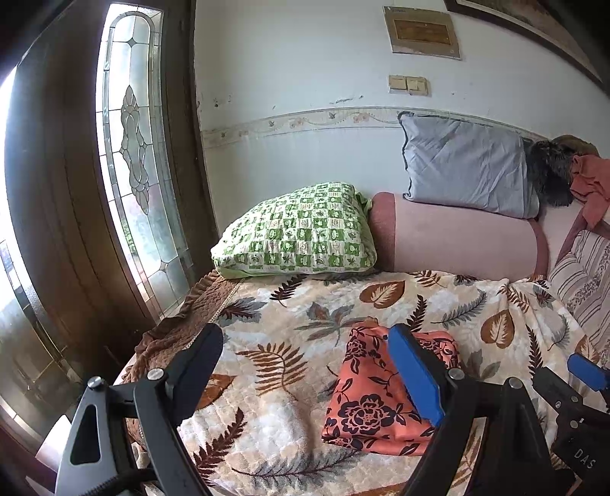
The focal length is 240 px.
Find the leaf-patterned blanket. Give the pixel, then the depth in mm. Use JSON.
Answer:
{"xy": [290, 305], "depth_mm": 635}

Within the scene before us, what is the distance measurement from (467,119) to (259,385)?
3.923ft

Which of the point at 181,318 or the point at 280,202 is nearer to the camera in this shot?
the point at 181,318

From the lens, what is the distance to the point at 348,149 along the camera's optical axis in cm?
94.2

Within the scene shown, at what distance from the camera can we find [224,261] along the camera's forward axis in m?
0.71

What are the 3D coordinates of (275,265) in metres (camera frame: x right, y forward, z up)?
(-0.088, 0.705, -0.011)

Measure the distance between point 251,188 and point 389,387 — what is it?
1.12 meters

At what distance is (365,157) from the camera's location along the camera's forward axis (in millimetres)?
932

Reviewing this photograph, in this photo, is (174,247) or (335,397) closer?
(335,397)

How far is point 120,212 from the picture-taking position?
70.0 centimetres

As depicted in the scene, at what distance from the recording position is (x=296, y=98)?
90.1 centimetres

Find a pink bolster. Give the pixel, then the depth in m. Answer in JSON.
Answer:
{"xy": [458, 237], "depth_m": 0.691}

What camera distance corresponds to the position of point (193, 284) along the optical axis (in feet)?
3.77

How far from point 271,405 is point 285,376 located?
0.249 feet

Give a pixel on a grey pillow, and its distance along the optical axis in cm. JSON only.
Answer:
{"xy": [465, 164], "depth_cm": 68.7}

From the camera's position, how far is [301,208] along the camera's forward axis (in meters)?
0.76

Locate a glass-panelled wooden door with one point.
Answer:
(130, 153)

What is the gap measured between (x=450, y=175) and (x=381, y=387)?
0.80 meters

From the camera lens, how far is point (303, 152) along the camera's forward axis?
3.317ft

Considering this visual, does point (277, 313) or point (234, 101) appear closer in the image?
point (277, 313)

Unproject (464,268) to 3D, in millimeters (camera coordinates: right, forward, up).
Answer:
(569, 688, -24)

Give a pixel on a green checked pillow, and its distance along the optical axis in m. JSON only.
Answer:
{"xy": [297, 233], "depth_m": 0.709}
